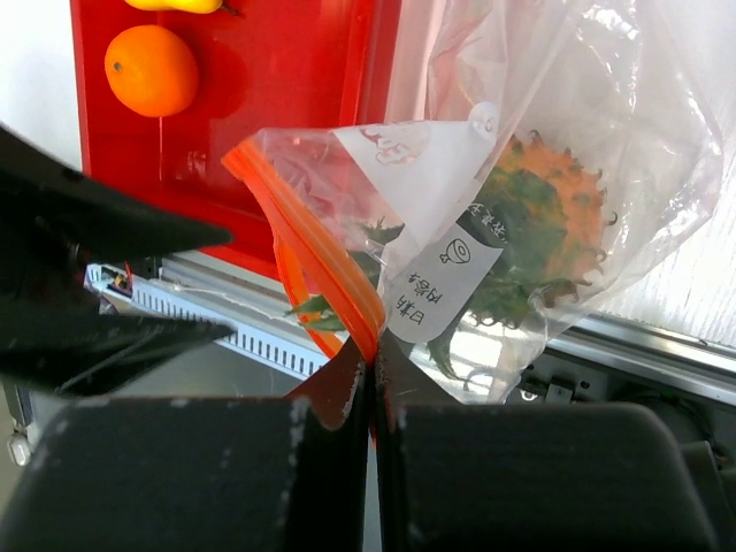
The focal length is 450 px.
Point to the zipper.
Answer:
(305, 247)

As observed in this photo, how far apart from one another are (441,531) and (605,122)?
0.330 metres

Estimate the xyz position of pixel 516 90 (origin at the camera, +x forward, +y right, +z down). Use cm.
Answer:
(30.2, 10.8, -12.2)

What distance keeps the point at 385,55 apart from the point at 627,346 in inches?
10.91

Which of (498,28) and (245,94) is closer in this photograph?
(498,28)

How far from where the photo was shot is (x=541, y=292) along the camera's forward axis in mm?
312

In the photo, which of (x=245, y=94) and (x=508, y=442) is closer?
(x=508, y=442)

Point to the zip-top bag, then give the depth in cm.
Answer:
(598, 138), 29.5 cm

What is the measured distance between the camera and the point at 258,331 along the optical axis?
1.609ft

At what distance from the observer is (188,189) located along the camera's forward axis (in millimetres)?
477

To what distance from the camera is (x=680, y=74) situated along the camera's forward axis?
26.9 centimetres

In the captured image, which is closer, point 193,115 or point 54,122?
point 193,115

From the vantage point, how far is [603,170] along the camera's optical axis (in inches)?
11.57

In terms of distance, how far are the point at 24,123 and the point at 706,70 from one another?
734 millimetres

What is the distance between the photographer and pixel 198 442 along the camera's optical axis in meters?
0.030

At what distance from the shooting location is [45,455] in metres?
0.030

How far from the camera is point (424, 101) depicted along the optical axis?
0.344m

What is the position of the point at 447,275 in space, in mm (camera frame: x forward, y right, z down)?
(225, 44, 4)

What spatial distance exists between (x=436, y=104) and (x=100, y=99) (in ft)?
1.022
